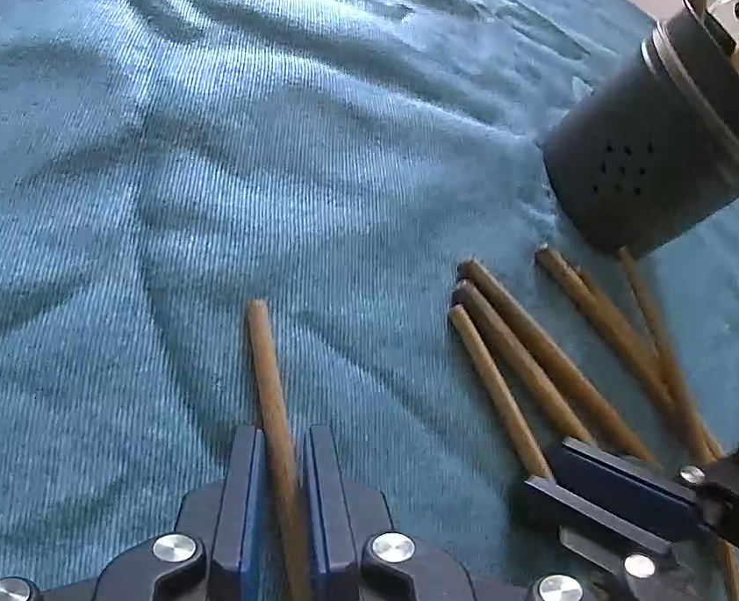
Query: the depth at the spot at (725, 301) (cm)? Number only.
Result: 28.1
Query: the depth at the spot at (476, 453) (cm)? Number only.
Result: 15.5
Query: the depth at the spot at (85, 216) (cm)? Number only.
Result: 12.7
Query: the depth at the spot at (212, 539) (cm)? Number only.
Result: 8.0
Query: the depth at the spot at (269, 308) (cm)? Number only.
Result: 14.2
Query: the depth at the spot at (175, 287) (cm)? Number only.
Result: 13.2
